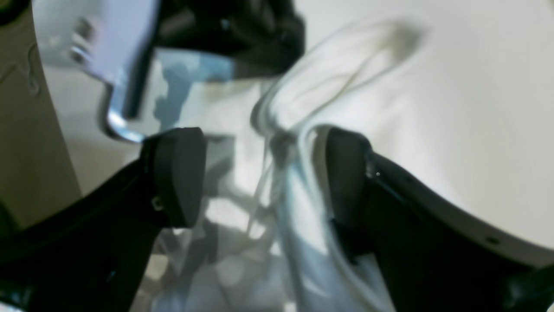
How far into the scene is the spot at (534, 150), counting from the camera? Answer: around 0.145 metres
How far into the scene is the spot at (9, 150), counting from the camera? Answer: around 0.899 metres
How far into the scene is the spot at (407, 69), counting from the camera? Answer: around 0.147 metres
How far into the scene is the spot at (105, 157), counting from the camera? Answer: around 0.158 metres
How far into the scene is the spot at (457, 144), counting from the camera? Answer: around 0.147 metres
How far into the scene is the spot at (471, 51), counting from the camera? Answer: around 0.144 metres
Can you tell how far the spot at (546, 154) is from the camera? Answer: around 0.145 metres
